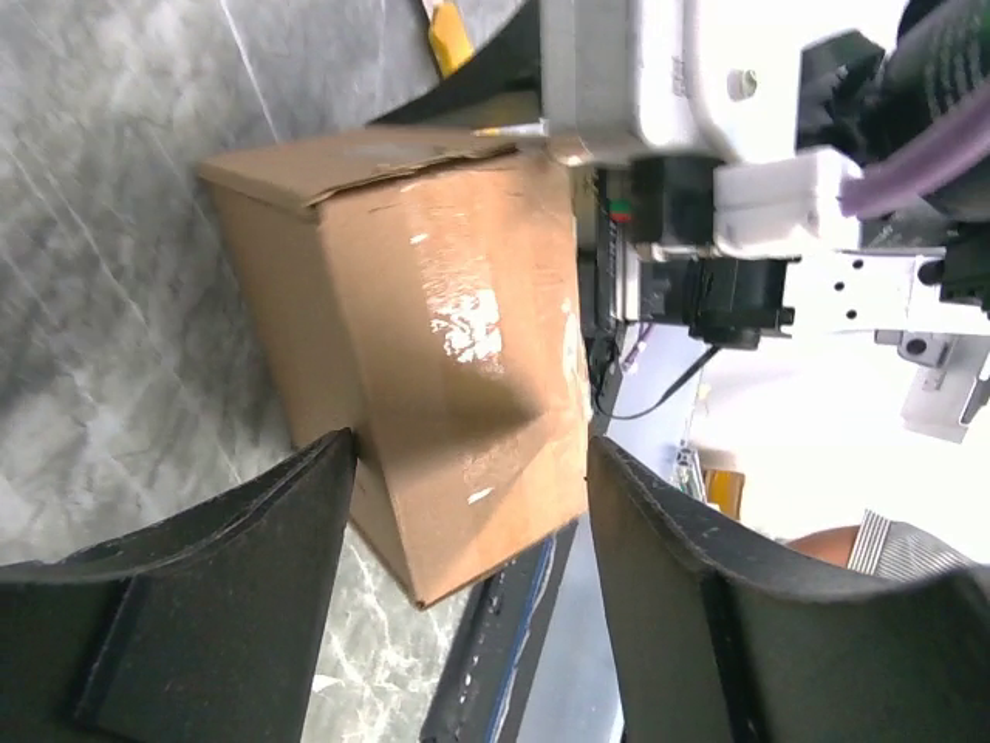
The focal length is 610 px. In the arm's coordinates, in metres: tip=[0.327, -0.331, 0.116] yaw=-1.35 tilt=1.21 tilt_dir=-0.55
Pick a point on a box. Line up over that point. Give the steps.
Box: pixel (407, 267)
Where the gripper would land: (468, 447)
Offset right in the picture ≈ -0.022 m
Offset up in the picture ≈ 0.043 m
Picture right, in the arm's axes = (cos(yaw), sin(yaw)) = (cos(-1.35), sin(-1.35)) = (0.219, -0.976)
Picture up, in the arm's axes = (-sin(yaw), cos(yaw)) = (0.976, 0.219)
Move = offset right × picture right + offset up × picture up = -0.022 × (0.219, -0.976) + 0.043 × (0.976, 0.219) = (0.037, 0.031) m
Target = tip + move = (0.327, -0.331) + (0.037, 0.031) = (0.364, -0.300) m
Distance to move = √(0.037² + 0.031²) = 0.048 m
Lined up already (within 0.02 m)? 0.048 ≥ 0.02, so no
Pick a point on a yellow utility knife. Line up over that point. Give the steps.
Yellow utility knife: pixel (452, 47)
Where the gripper would land: (468, 447)
Offset right in the picture ≈ 0.125 m, after correcting for the viewing angle (in raw pixels, the point is left of the landing spot)
Offset up in the picture ≈ 0.148 m
Picture right, in the arm's axes = (cos(yaw), sin(yaw)) = (cos(-1.35), sin(-1.35)) = (0.219, -0.976)
Picture up, in the arm's axes = (-sin(yaw), cos(yaw)) = (0.976, 0.219)
Move = offset right × picture right + offset up × picture up = 0.125 × (0.219, -0.976) + 0.148 × (0.976, 0.219) = (0.172, -0.090) m
Target = tip + move = (0.327, -0.331) + (0.172, -0.090) = (0.499, -0.421) m
Distance to move = √(0.172² + (-0.090)²) = 0.194 m
Lined up already (within 0.02 m)? 0.194 ≥ 0.02, so no
